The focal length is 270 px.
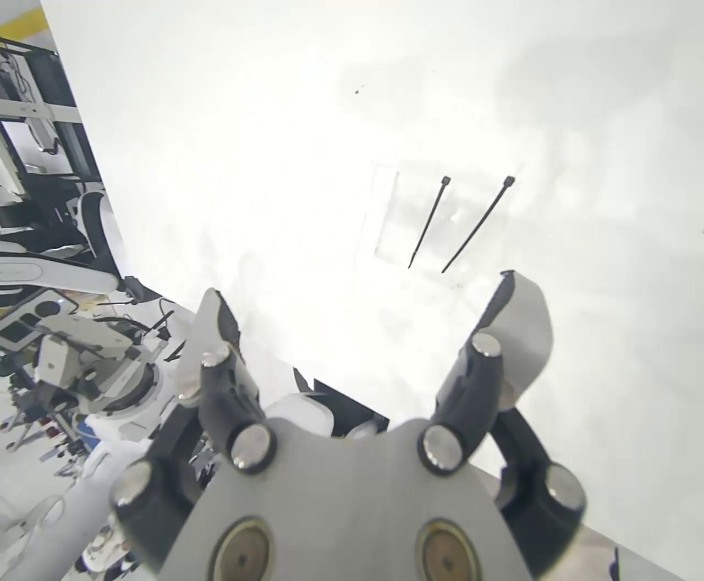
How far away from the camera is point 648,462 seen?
7.85 inches

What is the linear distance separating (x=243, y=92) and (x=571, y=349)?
1.265ft

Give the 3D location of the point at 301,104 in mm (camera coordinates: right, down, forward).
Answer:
(-51, -162, 229)

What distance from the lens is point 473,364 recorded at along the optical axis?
76 mm

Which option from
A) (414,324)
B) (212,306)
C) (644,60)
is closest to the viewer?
(212,306)

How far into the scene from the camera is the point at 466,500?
5.1 centimetres

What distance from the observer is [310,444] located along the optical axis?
6.1cm

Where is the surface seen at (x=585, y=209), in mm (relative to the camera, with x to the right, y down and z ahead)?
(152, -47, 165)

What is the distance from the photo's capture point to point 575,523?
2.33 inches

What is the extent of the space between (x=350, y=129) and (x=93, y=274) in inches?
76.74

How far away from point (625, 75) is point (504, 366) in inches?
7.09

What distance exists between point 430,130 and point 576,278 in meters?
0.15

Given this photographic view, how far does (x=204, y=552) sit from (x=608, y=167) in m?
0.24

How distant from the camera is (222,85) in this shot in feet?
0.86

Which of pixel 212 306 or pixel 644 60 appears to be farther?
pixel 644 60

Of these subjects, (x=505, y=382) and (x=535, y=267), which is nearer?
(x=505, y=382)

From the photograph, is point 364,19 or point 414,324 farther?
point 414,324

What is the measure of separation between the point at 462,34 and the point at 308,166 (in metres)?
0.15

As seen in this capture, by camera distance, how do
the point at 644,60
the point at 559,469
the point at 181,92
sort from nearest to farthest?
the point at 559,469, the point at 644,60, the point at 181,92

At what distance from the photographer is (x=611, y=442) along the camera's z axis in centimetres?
20.8

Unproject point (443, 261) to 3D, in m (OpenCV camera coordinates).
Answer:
(0.078, -0.016, 0.222)

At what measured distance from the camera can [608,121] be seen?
5.70 inches

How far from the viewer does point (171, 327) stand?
2.36m
